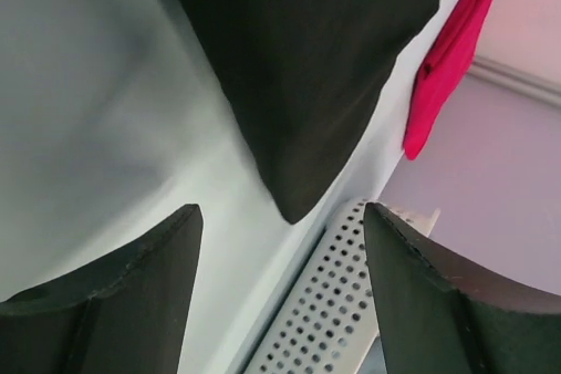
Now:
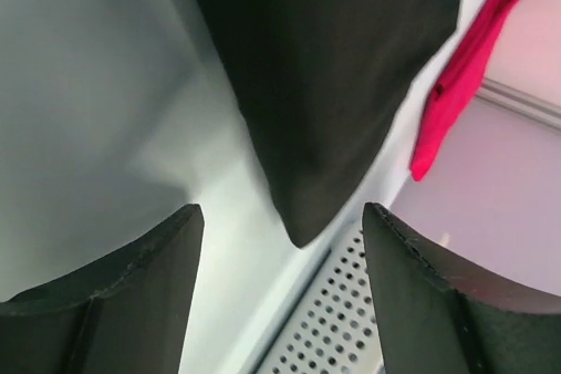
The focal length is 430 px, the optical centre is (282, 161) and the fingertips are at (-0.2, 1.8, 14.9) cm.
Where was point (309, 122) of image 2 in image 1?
[289, 100]
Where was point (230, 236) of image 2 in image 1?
[221, 213]
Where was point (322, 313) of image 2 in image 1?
[319, 289]
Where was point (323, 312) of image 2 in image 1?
[320, 288]
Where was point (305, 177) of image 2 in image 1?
[290, 154]
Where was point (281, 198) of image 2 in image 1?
[270, 177]
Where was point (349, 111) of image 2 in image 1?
[328, 90]
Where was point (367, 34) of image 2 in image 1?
[342, 17]
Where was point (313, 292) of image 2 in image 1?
[310, 270]
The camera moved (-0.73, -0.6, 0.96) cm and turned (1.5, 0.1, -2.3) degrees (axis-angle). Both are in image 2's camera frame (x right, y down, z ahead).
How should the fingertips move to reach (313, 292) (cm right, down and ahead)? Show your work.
Match in image 1: (310, 270)
Lens distortion: small
Corrected for the turn = (310, 270) rotated by (-1.5, -0.1, 2.3) degrees = (305, 283)
Shift in y = 283 - 292 = -9 px, too small to triangulate
Depth ≈ 38.0 cm
Right of the camera = (x - centre x) × depth / focal length = (313 - 282) × 38.0 / 430 = 2.7 cm
Down from the camera = (y - centre y) × depth / focal length = (292 - 161) × 38.0 / 430 = 11.6 cm
From the fingertips = (right, down, depth) - fingertips = (2.7, 11.6, 38.0) - (-0.2, 1.8, 14.9) = (2.9, 9.8, 23.1) cm
Between the fingers? no
